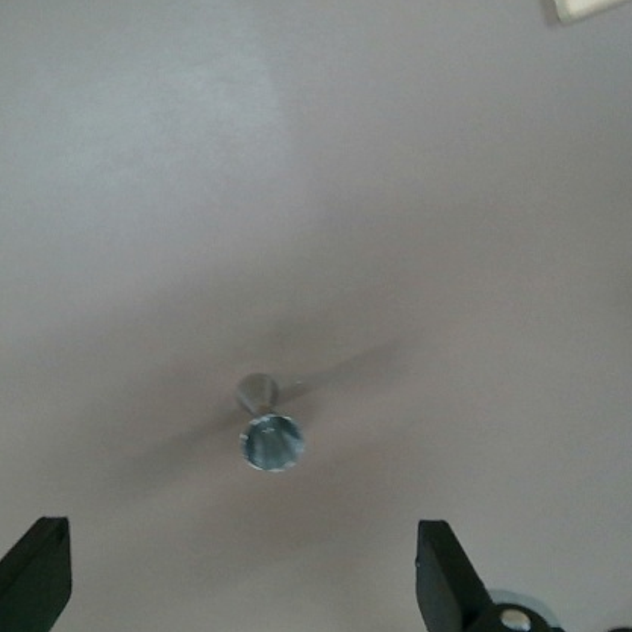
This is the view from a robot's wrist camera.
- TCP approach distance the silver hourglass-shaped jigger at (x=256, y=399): 403mm.
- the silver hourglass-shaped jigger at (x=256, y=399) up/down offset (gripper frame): Down 63mm.
